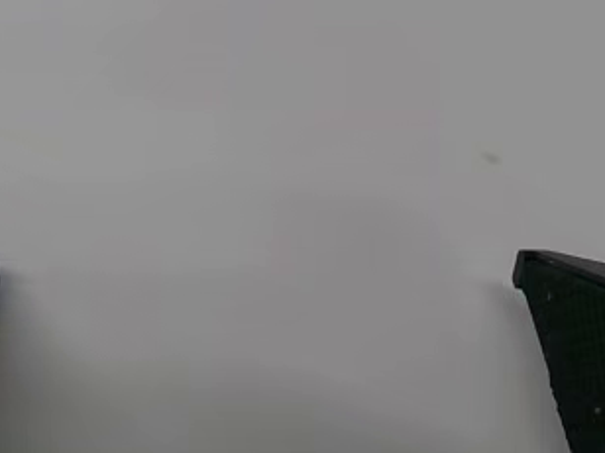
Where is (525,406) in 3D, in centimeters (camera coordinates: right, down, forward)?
(2.7, 2.2, 10.2)

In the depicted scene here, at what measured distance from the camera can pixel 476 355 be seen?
10.4cm

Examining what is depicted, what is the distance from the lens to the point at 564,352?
0.316 ft

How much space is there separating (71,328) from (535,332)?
60 millimetres

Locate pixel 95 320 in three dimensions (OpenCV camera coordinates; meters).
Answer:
(-0.026, 0.012, 0.096)

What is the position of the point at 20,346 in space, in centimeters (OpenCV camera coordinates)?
(-3.5, 1.5, 9.3)

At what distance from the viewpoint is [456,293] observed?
10.8cm

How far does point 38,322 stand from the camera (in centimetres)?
9.5

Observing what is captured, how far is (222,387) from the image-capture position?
96mm

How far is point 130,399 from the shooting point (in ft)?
0.304

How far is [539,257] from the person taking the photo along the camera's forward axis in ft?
0.332

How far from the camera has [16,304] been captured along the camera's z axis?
95mm

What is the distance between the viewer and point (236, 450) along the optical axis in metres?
0.092
